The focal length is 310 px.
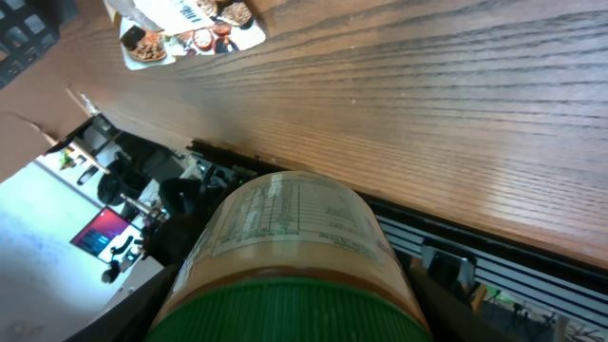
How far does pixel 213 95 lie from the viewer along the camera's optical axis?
34.4 cm

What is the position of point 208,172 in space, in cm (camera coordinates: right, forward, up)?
(-13.3, 44.3, -0.4)

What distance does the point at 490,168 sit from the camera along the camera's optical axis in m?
0.200

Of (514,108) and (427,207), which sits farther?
(427,207)

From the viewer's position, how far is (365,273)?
0.067 metres

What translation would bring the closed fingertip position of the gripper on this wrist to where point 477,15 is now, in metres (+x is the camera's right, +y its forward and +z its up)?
(0.080, 0.043, 0.104)

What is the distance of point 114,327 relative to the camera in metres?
0.069

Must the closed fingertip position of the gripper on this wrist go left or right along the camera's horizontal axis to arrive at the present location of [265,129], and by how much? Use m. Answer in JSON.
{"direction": "left", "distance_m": 0.039}

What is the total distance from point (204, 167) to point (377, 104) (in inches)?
13.43

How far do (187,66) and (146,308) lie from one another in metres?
0.297

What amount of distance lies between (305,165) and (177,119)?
0.802ft

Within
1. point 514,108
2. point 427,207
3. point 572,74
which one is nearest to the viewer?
point 572,74

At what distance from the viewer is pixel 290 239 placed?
7.2 centimetres

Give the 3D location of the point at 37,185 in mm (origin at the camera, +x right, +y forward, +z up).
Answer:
(-3432, 3968, -214)

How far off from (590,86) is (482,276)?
7.46 inches

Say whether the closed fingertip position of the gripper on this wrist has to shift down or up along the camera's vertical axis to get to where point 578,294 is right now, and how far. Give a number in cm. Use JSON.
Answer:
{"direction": "down", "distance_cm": 5.4}

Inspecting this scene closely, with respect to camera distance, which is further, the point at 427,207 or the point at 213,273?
the point at 427,207

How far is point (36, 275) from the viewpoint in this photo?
3.848 m

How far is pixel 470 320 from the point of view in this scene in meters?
0.069

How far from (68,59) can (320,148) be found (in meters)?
0.557

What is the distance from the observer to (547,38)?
0.425 ft

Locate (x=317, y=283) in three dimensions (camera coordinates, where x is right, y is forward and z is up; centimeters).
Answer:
(0.3, 6.1, -2.3)

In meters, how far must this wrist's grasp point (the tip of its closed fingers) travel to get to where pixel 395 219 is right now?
0.216

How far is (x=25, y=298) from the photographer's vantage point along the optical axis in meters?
3.758

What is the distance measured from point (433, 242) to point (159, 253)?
0.917 feet

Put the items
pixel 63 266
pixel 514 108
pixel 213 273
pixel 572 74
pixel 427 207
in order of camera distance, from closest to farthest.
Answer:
1. pixel 213 273
2. pixel 572 74
3. pixel 514 108
4. pixel 427 207
5. pixel 63 266

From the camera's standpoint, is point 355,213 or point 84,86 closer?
point 355,213
